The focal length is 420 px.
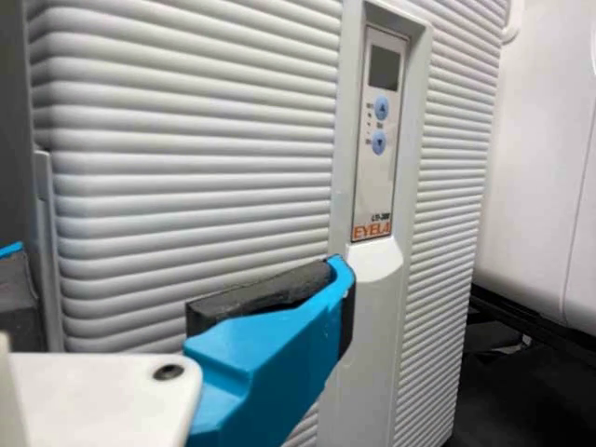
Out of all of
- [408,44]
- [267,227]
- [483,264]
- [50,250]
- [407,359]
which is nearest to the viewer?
[50,250]

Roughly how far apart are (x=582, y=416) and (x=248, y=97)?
489 mm

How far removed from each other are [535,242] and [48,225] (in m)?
0.336

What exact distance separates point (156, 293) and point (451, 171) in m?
0.224

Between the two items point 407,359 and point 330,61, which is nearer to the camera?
point 330,61

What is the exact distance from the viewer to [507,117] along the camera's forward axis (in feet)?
1.170

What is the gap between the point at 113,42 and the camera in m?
0.138

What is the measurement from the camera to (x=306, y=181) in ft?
0.669

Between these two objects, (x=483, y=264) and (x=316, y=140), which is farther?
(x=483, y=264)

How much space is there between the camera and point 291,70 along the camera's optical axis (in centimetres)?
18.8

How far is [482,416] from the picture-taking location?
42.8cm

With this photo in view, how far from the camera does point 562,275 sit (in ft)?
1.035

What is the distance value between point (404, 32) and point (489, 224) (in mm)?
208

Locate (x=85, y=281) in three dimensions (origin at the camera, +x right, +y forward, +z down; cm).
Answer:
(-7.3, 14.7, 2.1)

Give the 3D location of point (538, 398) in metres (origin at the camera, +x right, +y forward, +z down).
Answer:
(0.271, 0.468, 0.198)

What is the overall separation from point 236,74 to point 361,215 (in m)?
0.109

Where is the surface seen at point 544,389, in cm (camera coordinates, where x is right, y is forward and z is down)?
(28.8, 48.6, 19.6)

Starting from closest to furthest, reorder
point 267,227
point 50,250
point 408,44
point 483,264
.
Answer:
1. point 50,250
2. point 267,227
3. point 408,44
4. point 483,264

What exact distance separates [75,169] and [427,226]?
8.74 inches

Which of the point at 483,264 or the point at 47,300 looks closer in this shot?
the point at 47,300

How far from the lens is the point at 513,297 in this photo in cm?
36.1

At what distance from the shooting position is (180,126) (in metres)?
0.157

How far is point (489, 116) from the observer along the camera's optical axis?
0.329 metres
